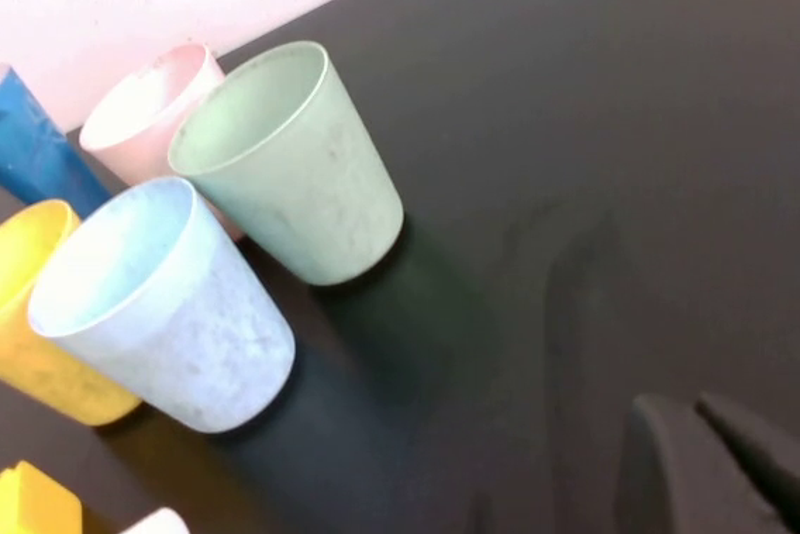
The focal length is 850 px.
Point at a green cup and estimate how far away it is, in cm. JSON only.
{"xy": [300, 158], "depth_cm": 29.2}
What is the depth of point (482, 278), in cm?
29.7
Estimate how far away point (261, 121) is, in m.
0.352
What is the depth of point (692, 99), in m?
0.302
